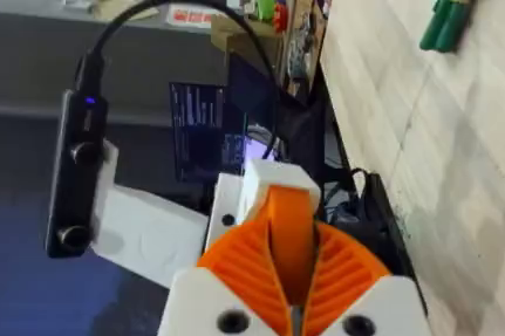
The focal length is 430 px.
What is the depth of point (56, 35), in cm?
234.5
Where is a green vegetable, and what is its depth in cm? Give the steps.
Position in the image: (449, 26)
Opposite edges: (430, 19), (463, 31)
Apparent size = sqrt((463 - 430)**2 + (31 - 19)**2) = 35 px
Actual size ~ 2.8 cm
Depth = focal length * actual size / apparent size = 430 * 2.8 / 35 = 34.4 cm
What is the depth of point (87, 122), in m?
0.327
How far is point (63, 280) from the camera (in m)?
2.034
